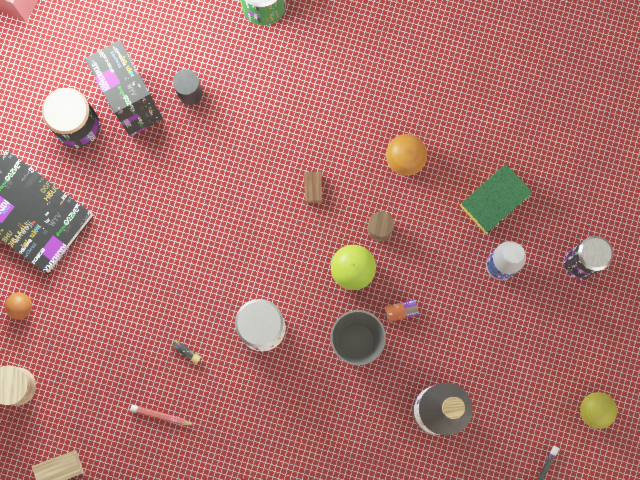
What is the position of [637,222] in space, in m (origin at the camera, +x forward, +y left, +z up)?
(2.203, -0.514, 0.028)

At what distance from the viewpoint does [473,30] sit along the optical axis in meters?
2.247

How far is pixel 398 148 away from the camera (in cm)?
216.1

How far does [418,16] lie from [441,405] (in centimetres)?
69.6

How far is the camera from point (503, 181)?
7.174 ft

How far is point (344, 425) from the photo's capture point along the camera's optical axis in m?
2.160

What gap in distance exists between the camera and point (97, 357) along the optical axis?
2.176 meters

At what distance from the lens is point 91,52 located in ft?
7.363

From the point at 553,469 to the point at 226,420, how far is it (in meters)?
0.523

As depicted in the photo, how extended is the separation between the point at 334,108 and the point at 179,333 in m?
0.445

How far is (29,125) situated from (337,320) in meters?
0.606

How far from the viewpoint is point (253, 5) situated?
7.036ft

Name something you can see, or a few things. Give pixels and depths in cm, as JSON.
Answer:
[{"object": "can", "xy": [70, 117], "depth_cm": 211.7}, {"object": "ball", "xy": [18, 306], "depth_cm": 214.5}]

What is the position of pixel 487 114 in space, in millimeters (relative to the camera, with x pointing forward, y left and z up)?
(2228, -274, 205)

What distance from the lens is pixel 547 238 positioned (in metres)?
2.200
